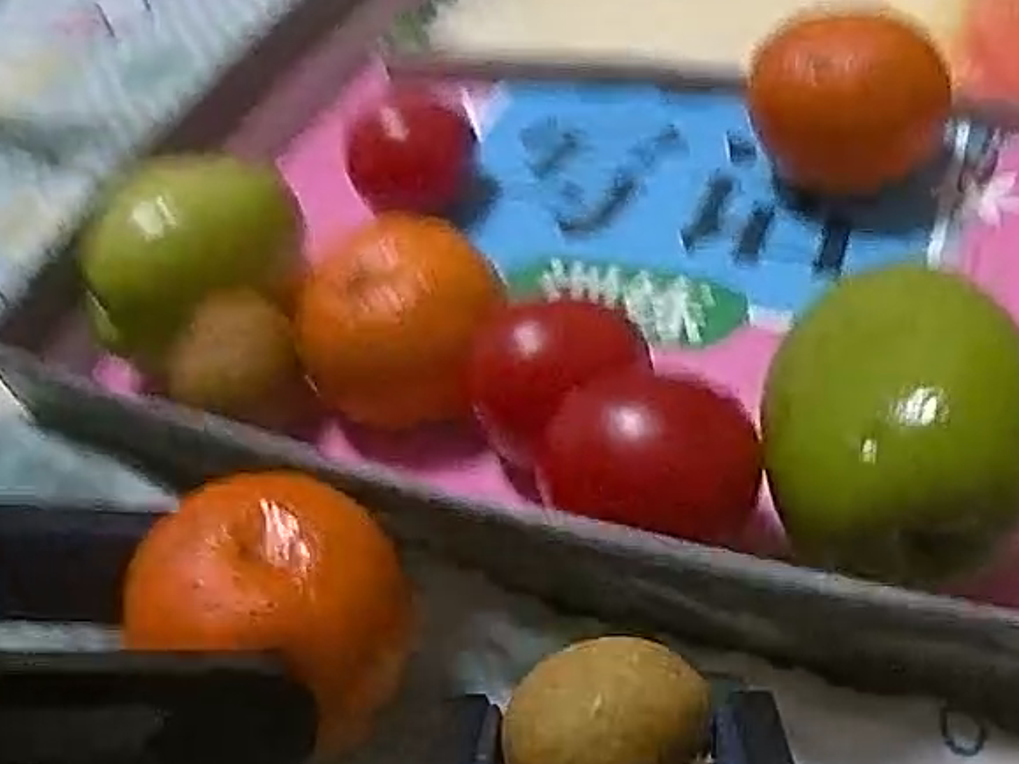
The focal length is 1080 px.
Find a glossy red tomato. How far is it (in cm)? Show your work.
Location: (641, 449)
Edges: (550, 426), (761, 474)
Size in the image = √((761 − 550)² + (474 − 426)²) = 216 px
True size ≈ 3.0 cm
Depth = focal length × true size / size in the image = 1080 × 3.0 / 216 = 15.0 cm
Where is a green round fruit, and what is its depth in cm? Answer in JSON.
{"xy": [905, 395], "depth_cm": 13.7}
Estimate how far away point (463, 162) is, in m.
0.227
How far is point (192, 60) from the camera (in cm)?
29.2
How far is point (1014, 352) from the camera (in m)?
0.141
